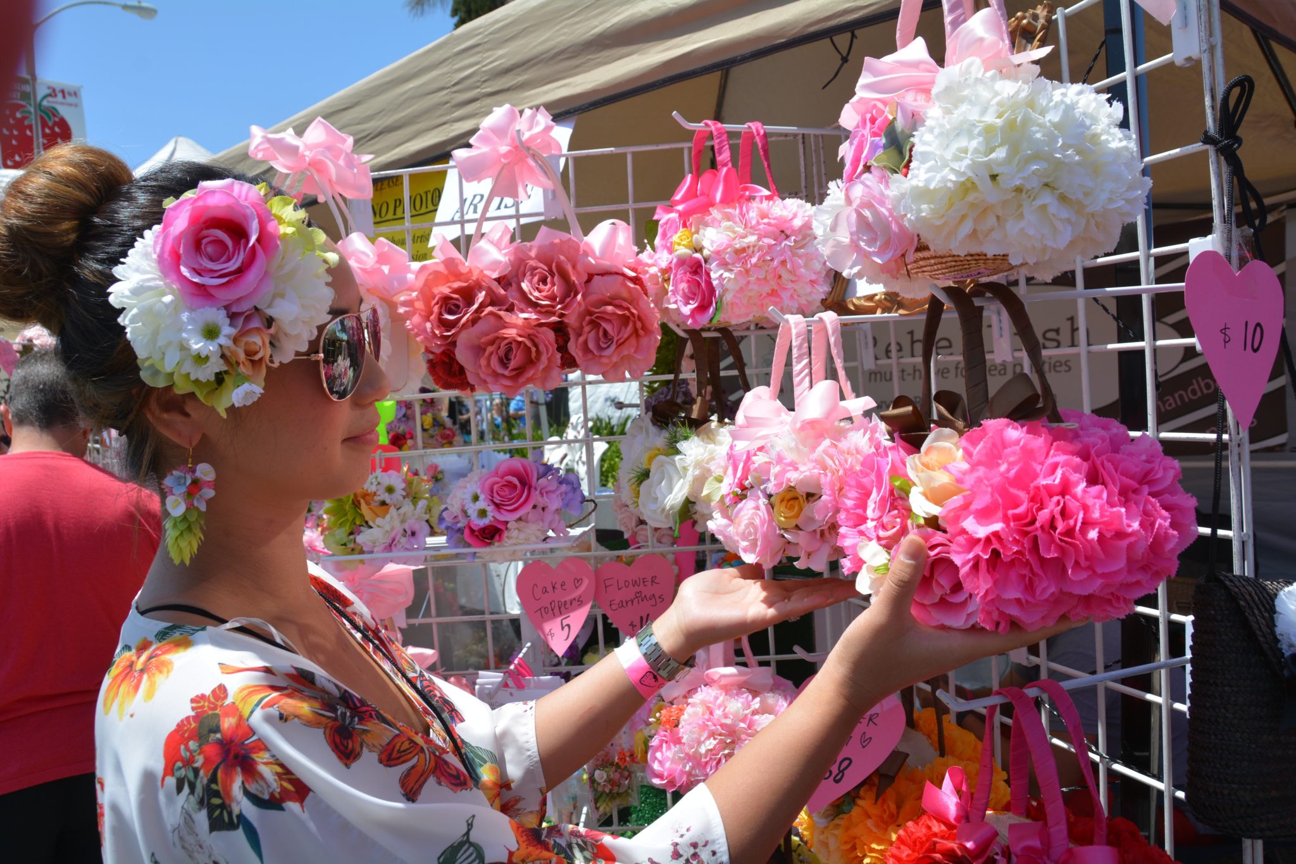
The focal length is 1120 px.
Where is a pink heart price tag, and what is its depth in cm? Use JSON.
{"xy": [1235, 325], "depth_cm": 80.7}
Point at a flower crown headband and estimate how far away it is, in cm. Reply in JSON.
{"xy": [224, 290], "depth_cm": 74.2}
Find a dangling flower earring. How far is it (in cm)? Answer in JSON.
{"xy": [186, 508], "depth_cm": 77.7}
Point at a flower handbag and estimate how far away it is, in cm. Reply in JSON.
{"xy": [1028, 494], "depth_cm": 69.7}
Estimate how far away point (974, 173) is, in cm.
70.1
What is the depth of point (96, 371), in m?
0.775
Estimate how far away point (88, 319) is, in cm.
76.8
